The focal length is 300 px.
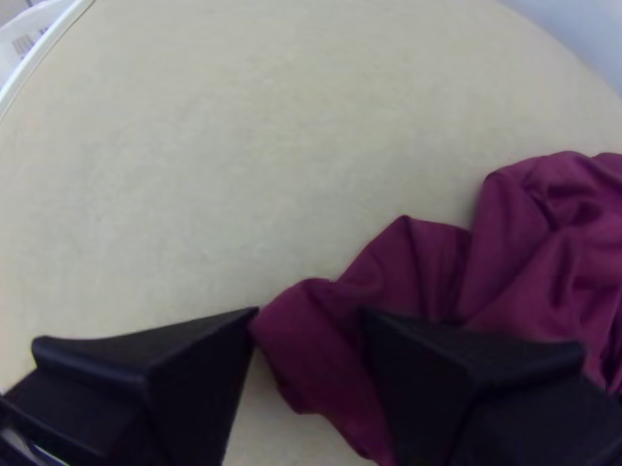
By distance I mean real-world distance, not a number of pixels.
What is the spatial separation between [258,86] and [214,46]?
0.05 metres

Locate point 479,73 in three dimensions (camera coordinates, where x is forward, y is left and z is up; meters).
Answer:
(0.167, -0.121, 0.115)

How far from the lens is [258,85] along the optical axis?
14.6 centimetres

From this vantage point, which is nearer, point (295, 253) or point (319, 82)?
point (295, 253)

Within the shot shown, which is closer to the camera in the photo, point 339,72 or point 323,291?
point 323,291

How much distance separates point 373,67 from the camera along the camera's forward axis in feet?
0.51

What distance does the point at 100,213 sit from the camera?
12.2 centimetres

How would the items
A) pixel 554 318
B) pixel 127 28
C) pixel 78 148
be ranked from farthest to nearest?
pixel 127 28 → pixel 78 148 → pixel 554 318

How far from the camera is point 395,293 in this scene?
4.54 inches

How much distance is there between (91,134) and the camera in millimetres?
133

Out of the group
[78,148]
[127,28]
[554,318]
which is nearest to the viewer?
[554,318]

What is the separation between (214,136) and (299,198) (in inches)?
2.09

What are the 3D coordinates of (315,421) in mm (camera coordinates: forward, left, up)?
(107, -2, -79)

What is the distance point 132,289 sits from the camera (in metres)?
0.12

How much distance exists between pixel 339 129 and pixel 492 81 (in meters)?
0.13

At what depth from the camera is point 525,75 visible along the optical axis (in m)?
0.18

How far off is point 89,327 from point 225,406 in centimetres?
8.5

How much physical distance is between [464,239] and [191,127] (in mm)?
143

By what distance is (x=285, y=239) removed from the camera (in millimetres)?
126

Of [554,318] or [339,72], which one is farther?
[339,72]

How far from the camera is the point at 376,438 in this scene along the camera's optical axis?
0.10 metres

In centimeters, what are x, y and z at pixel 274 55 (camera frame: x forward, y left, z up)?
(15.3, 2.1, 10.5)

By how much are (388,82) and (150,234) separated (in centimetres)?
15.0
